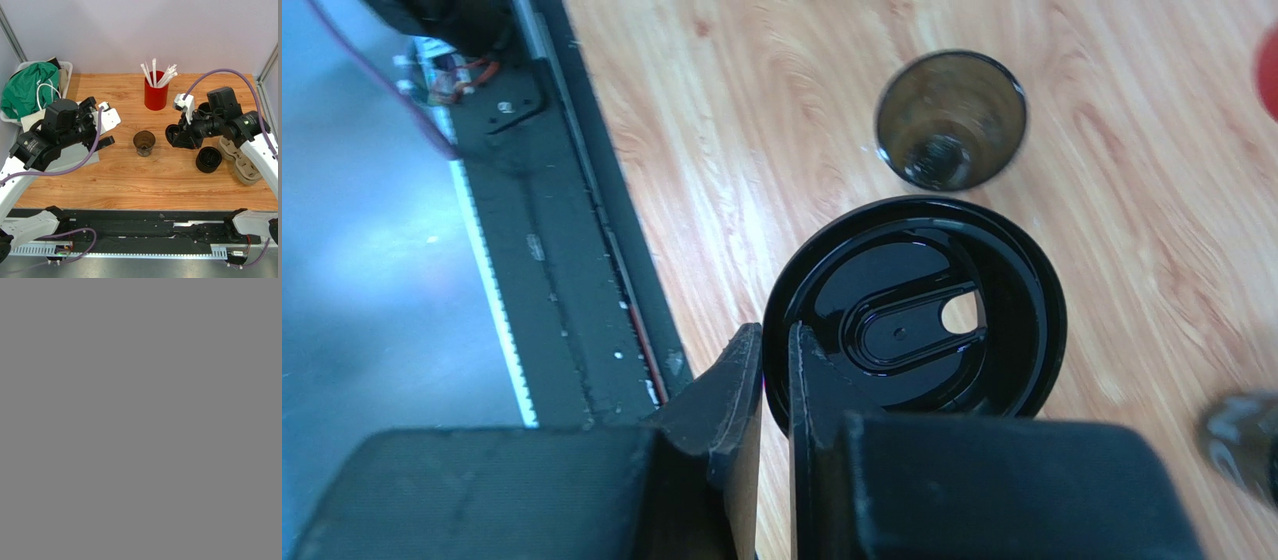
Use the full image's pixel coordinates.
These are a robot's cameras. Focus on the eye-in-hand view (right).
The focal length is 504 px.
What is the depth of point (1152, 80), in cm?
36.2
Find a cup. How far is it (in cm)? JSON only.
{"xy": [951, 119], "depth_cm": 38.2}
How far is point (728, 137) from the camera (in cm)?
43.4
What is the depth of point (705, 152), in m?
0.438
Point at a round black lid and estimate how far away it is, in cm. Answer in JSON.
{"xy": [913, 309], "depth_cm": 15.3}
